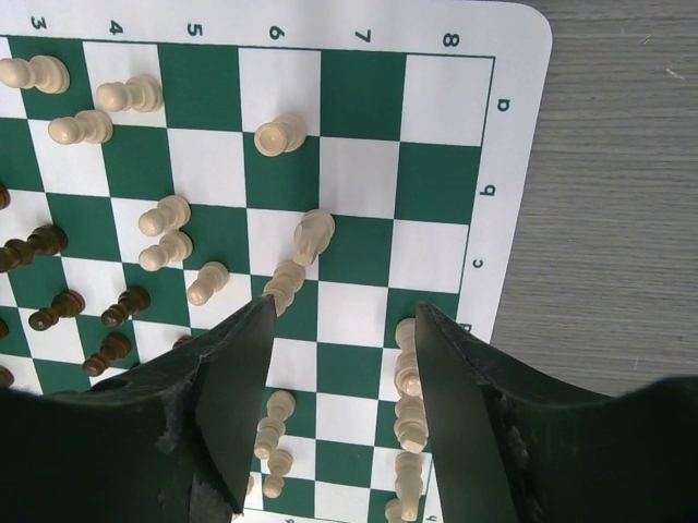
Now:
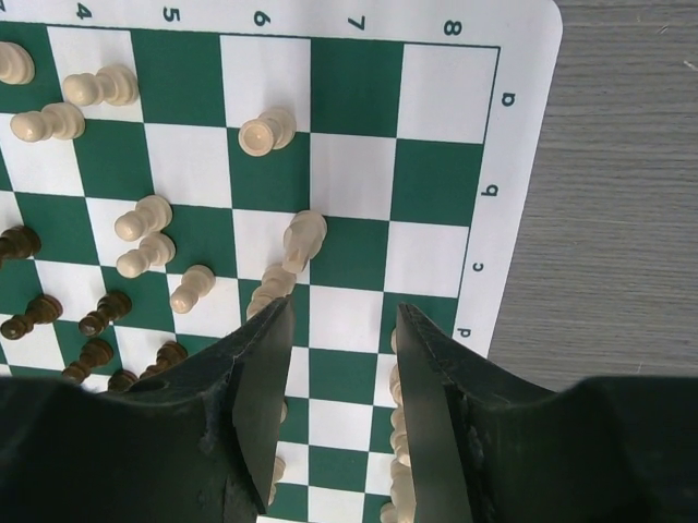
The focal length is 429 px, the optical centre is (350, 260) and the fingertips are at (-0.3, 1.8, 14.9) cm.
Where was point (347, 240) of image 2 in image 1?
[354, 237]
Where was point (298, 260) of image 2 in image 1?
[307, 253]
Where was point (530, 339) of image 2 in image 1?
[529, 334]
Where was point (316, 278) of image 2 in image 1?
[325, 274]
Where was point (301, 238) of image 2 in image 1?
[311, 232]
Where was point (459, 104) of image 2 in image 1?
[458, 109]
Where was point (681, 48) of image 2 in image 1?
[663, 57]
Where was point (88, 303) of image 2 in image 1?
[109, 298]
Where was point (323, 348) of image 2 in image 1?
[331, 342]
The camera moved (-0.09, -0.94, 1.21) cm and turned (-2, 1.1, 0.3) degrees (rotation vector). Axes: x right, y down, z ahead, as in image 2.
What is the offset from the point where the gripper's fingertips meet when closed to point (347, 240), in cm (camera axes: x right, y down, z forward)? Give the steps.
Same point in image 1: (354, 237)
Lens distortion: small
Without the rotation = (354, 237) rotated by (2, -1.1, -0.3) degrees = (346, 222)
Shift in y = 222 - 240 = -18 px
Pixels from centre = 222 - 260 = -38 px
Depth = (focal length * move down - pixels from centre * move ahead) / shift = (429 * (-0.94) - (-38) * 1.21) / (-18) = (-403.26 - (-45.98)) / (-18) = -357.28 / (-18) = 19.8 cm
Right of the camera = (x - centre x) * depth / focal length = (347 - 350) * 19.8 / 429 = -0.1 cm
Down from the camera = (y - centre y) * depth / focal length = (240 - 260) * 19.8 / 429 = -0.9 cm
From the fingertips = (right, down, depth) - fingertips = (-0.1, -0.9, 19.8) - (-0.3, 1.8, 14.9) = (0.2, -2.7, 4.9) cm
Is that point where the fingertips would close? no
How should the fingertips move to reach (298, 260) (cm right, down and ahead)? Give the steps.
Same point in image 1: (307, 253)
Lens distortion: small
Without the rotation = (307, 253) rotated by (2, -1.1, -0.3) degrees = (299, 238)
Shift in y = 238 - 260 = -22 px
Pixels from centre = 238 - 260 = -22 px
Depth = (focal length * move down - pixels from centre * move ahead) / shift = (429 * (-0.94) - (-22) * 1.21) / (-22) = (-403.26 - (-26.62)) / (-22) = -376.64 / (-22) = 17.1 cm
Right of the camera = (x - centre x) * depth / focal length = (298 - 350) * 17.1 / 429 = -2.1 cm
Down from the camera = (y - centre y) * depth / focal length = (260 - 260) * 17.1 / 429 = 0.0 cm
From the fingertips = (right, down, depth) - fingertips = (-2.1, 0.0, 17.1) - (-0.3, 1.8, 14.9) = (-1.8, -1.8, 2.2) cm
Is that point where the fingertips would close? no
